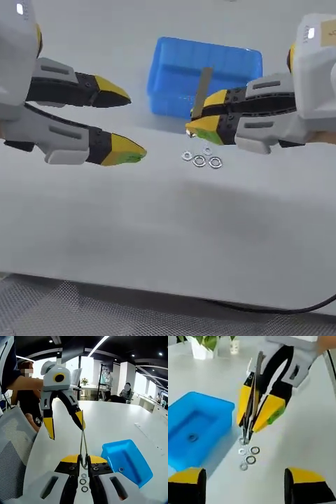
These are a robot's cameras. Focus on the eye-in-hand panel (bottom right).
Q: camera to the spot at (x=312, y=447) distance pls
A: Maybe 28.8 cm.
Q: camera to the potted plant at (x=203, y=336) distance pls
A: Maybe 56.1 cm.
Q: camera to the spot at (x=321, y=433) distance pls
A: Maybe 32.0 cm.
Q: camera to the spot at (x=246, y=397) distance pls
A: Maybe 18.0 cm.
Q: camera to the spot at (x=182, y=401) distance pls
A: Maybe 31.0 cm.
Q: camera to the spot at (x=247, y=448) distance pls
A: Maybe 28.1 cm.
